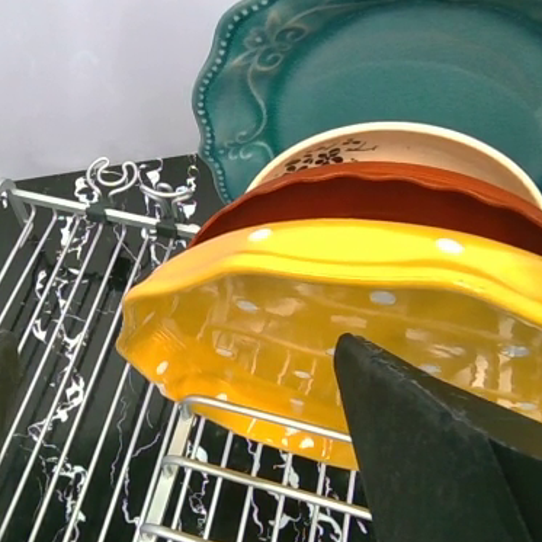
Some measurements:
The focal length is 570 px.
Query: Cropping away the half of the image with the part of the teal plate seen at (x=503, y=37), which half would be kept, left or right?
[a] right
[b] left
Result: b
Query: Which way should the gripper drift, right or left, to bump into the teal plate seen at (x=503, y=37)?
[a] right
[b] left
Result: a
